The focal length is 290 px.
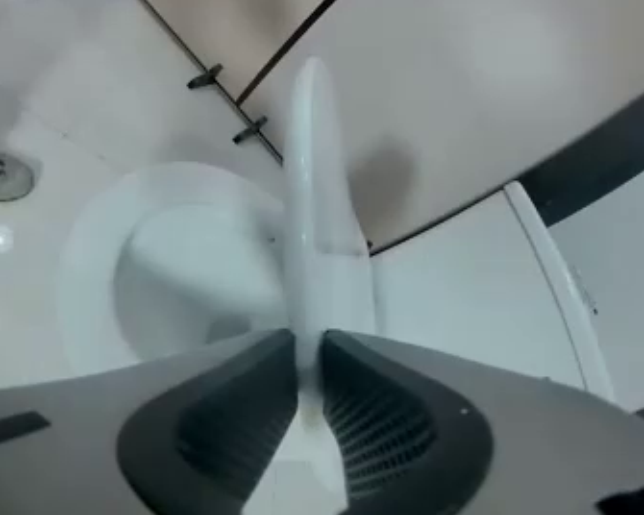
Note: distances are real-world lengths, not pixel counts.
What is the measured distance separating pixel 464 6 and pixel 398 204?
29.25 inches

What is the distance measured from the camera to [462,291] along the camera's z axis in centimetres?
41.7

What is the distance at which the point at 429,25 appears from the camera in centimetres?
68.6

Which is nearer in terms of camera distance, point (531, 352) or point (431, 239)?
point (531, 352)

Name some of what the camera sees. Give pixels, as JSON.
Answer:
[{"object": "open bowl", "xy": [177, 279]}]

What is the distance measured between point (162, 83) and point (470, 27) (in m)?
1.083

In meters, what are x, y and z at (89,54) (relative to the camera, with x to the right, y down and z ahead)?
(-0.783, -0.627, 0.638)

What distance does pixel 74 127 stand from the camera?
57.7cm

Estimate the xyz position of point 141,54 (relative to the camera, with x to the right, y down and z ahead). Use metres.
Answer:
(-0.692, -0.731, 0.802)

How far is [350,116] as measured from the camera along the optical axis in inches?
37.80

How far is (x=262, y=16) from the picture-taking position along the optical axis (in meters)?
0.804

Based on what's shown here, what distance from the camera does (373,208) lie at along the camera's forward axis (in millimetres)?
1172

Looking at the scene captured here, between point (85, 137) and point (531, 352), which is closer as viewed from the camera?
point (531, 352)

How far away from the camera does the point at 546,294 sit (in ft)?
1.055

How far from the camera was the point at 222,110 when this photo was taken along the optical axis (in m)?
1.037

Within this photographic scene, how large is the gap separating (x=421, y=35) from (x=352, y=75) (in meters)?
0.271

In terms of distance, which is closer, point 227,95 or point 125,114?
point 125,114

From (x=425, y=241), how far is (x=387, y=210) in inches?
26.65
